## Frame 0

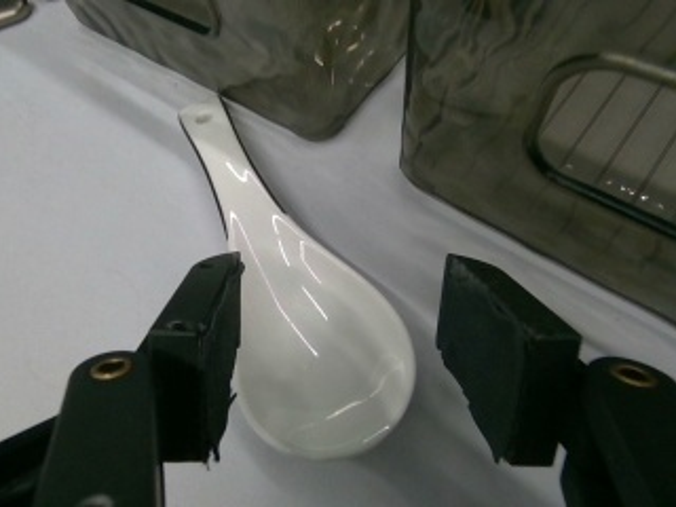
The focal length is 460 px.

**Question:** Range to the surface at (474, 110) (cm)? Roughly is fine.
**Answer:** Approximately 10 cm

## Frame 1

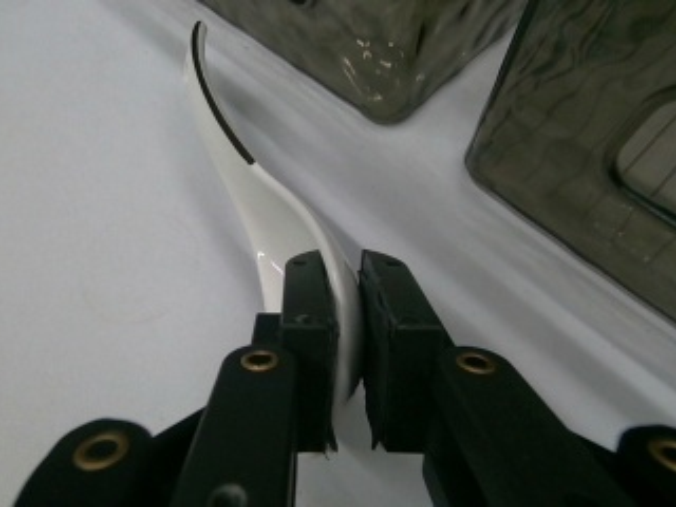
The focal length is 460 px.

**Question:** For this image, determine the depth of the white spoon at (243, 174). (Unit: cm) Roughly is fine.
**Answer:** Approximately 13 cm

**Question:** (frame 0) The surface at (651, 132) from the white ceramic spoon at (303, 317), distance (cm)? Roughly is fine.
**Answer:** Approximately 10 cm

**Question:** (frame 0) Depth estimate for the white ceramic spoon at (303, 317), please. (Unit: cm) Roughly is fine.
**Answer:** Approximately 12 cm

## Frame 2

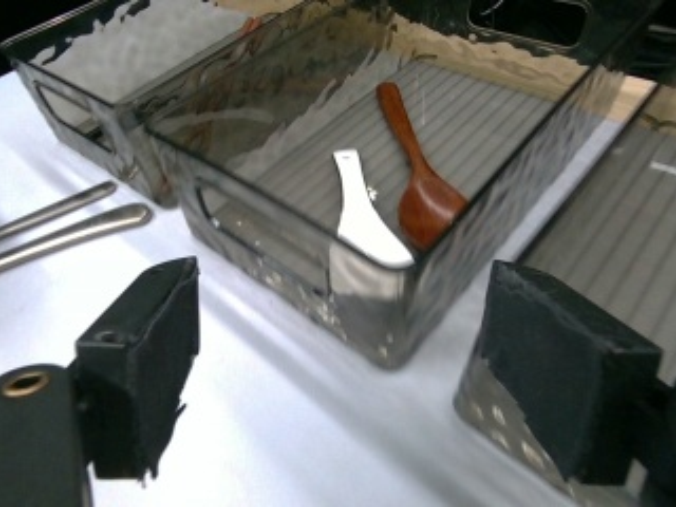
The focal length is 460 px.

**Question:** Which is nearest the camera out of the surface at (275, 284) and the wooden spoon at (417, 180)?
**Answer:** The surface at (275, 284)

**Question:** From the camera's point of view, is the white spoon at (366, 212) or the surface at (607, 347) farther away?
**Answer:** The white spoon at (366, 212)

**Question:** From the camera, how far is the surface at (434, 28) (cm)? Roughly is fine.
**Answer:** Approximately 37 cm

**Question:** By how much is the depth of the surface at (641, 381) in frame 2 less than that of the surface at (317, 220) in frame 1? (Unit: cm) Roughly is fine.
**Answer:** 4 cm

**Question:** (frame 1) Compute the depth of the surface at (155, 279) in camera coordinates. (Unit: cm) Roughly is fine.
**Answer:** Approximately 14 cm

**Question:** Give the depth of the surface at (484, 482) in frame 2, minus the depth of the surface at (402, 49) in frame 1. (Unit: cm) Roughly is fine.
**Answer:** 4 cm

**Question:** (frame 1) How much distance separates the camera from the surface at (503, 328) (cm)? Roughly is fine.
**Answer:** Approximately 13 cm

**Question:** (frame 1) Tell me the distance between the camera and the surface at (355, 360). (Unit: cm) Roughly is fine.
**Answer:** Approximately 9 cm

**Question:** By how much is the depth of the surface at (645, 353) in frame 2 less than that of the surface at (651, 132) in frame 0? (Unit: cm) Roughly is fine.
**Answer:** 6 cm

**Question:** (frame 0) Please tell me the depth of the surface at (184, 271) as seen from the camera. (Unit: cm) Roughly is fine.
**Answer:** Approximately 14 cm

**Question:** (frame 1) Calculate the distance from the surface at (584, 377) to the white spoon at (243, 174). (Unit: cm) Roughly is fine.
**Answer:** Approximately 11 cm

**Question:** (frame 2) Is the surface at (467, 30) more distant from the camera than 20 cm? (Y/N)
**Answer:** Y

